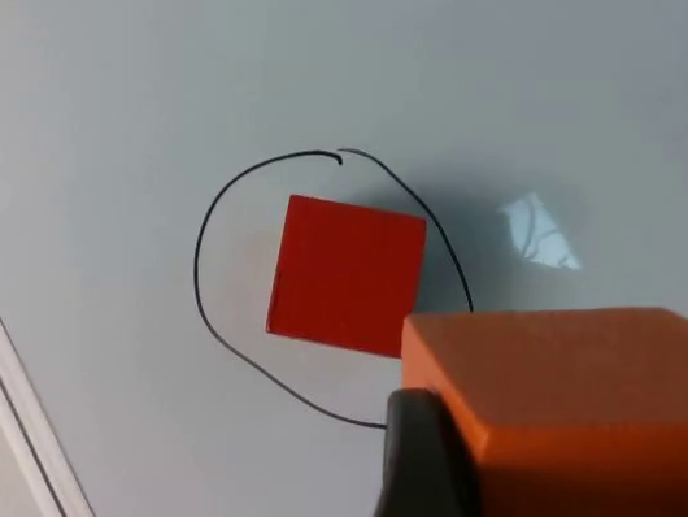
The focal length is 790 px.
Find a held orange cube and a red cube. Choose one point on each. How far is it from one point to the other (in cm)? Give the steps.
Held orange cube: pixel (569, 402), depth ≈ 10.1 cm
Red cube: pixel (348, 273), depth ≈ 27.0 cm
Offset across the image ≈ 2.1 cm
Depth offset = 27.0 − 10.1 = 16.9 cm
Total distance = √(offset across the image² + depth offset²) = √(2.1² + 16.9²) = 17.0 cm
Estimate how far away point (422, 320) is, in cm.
14.3
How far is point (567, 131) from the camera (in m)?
0.339
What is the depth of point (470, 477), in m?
0.094
